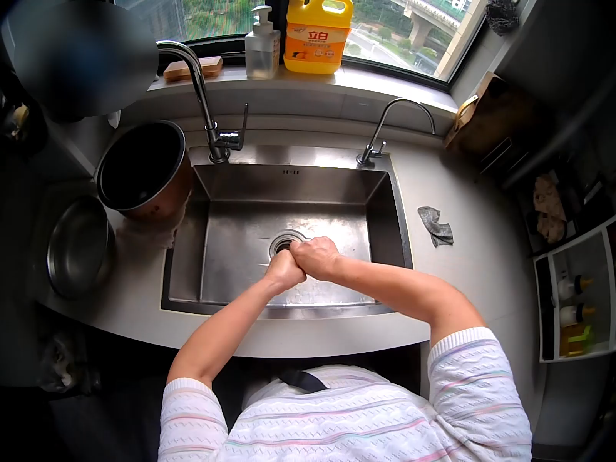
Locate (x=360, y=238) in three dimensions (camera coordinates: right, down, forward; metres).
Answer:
(0.168, 0.024, 0.748)

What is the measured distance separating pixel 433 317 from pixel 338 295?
1.393ft

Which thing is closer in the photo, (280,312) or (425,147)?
(280,312)

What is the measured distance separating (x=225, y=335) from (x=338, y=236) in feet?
1.64

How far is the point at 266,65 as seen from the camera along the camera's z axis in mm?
460

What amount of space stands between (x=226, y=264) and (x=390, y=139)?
0.61 meters

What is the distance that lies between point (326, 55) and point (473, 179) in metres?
0.62

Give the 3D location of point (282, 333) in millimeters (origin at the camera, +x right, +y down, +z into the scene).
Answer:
(-53, 213, 459)

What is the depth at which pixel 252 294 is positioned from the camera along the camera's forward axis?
1.200 feet

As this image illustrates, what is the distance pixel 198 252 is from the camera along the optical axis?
64.4cm

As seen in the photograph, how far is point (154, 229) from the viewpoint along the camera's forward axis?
47.8 cm

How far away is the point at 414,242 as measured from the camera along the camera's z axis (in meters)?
0.56

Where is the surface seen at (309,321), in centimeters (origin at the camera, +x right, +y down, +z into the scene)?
(0.3, 18.9, 47.4)

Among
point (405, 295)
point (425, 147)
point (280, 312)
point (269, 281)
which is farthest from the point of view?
point (425, 147)

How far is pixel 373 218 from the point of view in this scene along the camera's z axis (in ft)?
2.34

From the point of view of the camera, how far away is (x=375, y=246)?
703 mm

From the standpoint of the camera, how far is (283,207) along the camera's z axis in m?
0.77

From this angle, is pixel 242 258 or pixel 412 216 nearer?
pixel 412 216

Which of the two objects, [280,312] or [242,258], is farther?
[242,258]

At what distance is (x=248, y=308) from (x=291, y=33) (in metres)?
0.57

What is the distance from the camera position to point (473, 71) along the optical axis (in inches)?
17.33

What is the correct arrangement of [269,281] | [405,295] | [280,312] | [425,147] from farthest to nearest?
[425,147] → [280,312] → [269,281] → [405,295]

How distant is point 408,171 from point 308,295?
46.1cm
